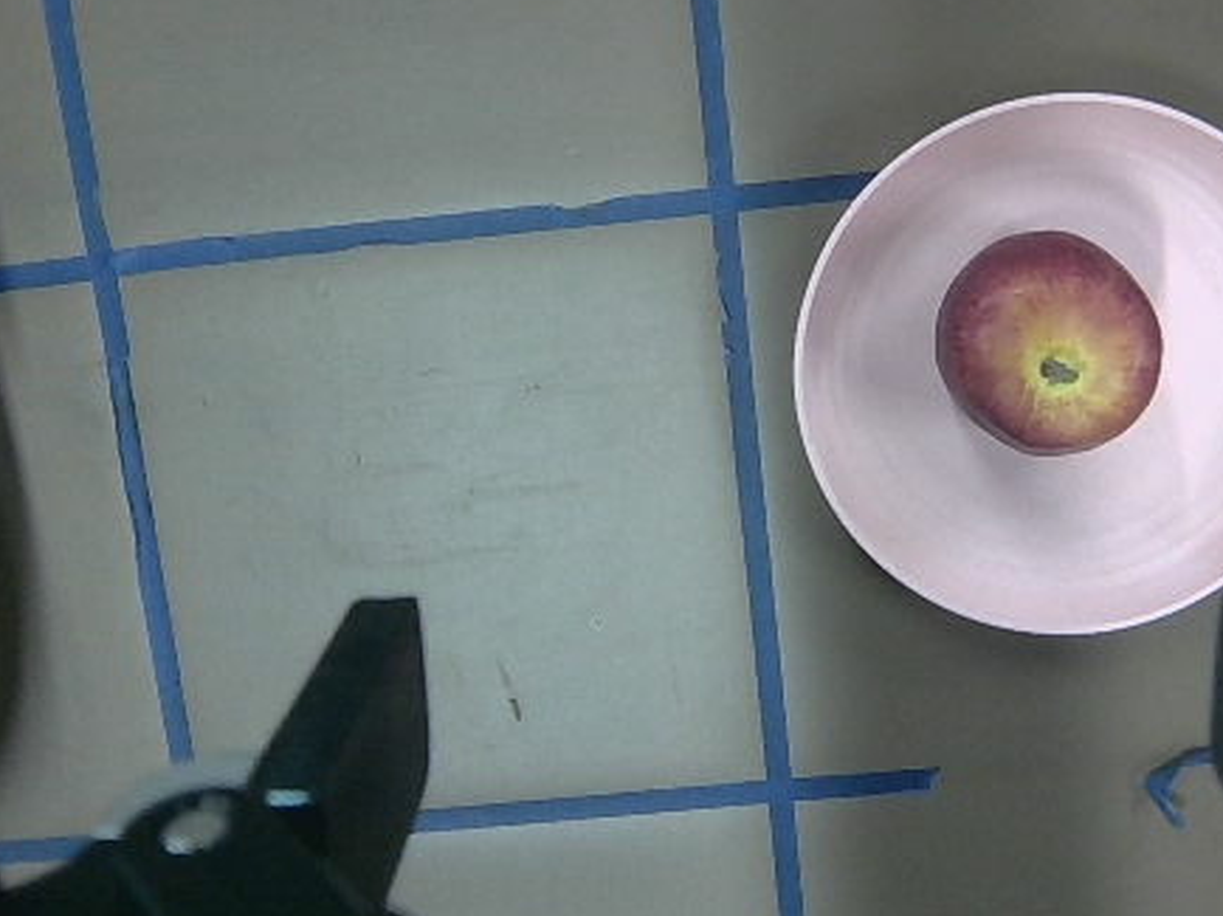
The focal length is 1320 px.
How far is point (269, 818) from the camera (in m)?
0.104
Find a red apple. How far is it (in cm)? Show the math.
Location: (1046, 322)
Opposite edges: (970, 264), (1130, 424)
Size in pixels = √((1130 − 970)² + (424 − 264)²) = 226 px
Actual size ≈ 7.4 cm
Distance from the camera = focal length × actual size / size in pixels = 1320 × 7.4 / 226 = 43.2 cm
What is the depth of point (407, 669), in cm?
13.6
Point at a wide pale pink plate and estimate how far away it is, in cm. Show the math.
Location: (1103, 539)
Opposite edges: (1070, 97), (1070, 632)
Size in pixels = 632 − 97 = 535 px
Actual size ≈ 19.7 cm
Distance from the camera = focal length × actual size / size in pixels = 1320 × 19.7 / 535 = 48.6 cm
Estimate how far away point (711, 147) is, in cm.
49.4
